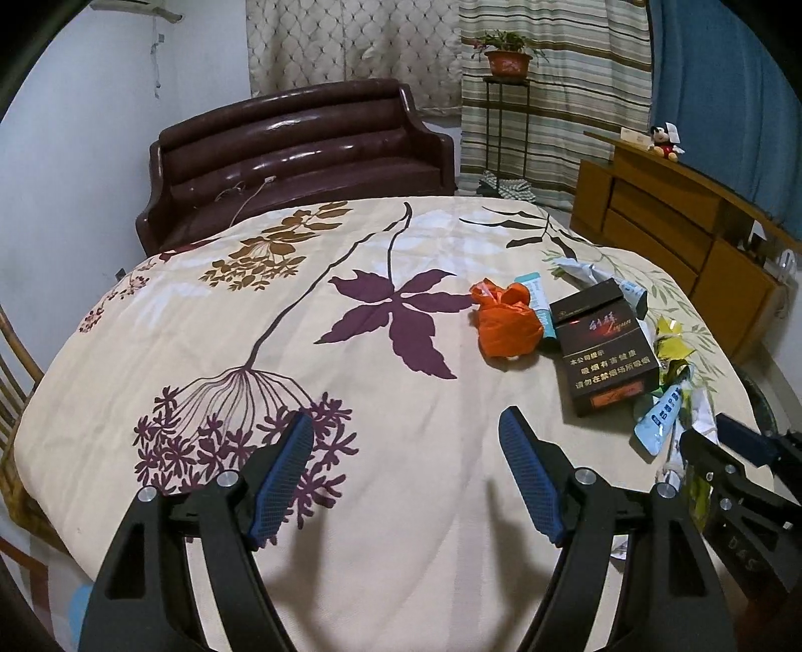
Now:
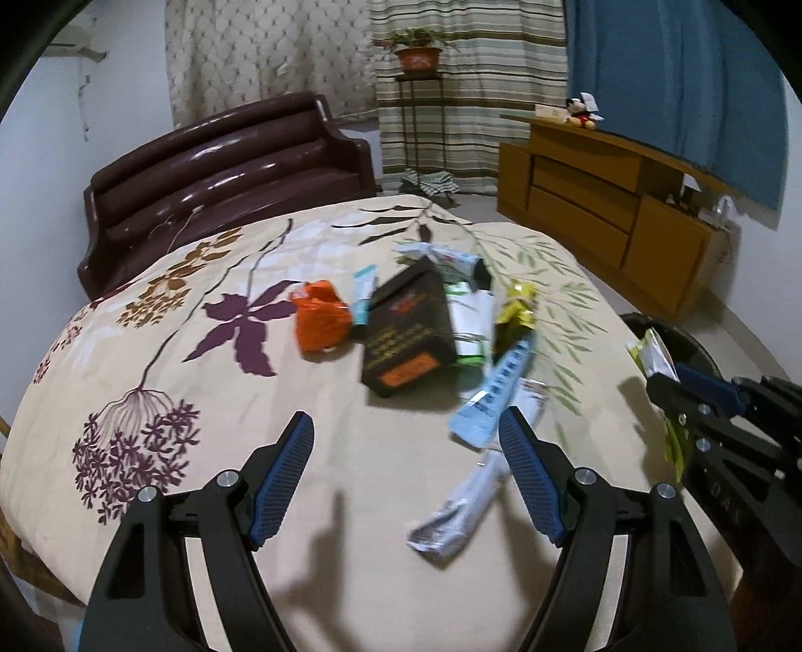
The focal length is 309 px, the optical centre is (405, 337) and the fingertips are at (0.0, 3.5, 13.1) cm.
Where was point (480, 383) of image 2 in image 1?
[651, 410]
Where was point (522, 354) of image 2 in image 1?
[683, 389]
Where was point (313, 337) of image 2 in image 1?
[510, 343]
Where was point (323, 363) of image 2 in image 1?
[509, 372]
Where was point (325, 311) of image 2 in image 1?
[531, 318]
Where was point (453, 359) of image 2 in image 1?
[654, 388]
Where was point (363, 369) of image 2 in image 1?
[567, 386]
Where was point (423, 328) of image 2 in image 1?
[639, 356]
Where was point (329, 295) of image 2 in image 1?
[525, 300]
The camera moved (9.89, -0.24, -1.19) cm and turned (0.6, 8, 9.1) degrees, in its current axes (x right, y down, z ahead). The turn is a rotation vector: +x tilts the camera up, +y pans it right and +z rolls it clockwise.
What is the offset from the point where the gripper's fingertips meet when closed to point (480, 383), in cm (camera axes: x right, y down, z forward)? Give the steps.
Match in image 1: (651, 410)
Lens distortion: too large to triangulate
Depth ≈ 17.8 cm
Right of the camera ≈ 4.5 cm
Down from the camera ≈ 2.7 cm
From the fingertips = (right, down, depth) - fingertips = (4.5, 2.7, 17.8) - (0.0, 3.5, 13.1) = (4.5, -0.8, 4.7) cm
Between the fingers? no
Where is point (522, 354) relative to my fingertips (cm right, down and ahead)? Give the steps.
Match in image 1: (683, 389)
Lens distortion: too large to triangulate
Depth ≈ 17.9 cm
Right of the camera ≈ 7.1 cm
Down from the camera ≈ 1.1 cm
From the fingertips = (right, down, depth) - fingertips = (7.1, 1.1, 17.9) - (0.0, 3.5, 13.1) = (7.1, -2.4, 4.8) cm
Between the fingers? no
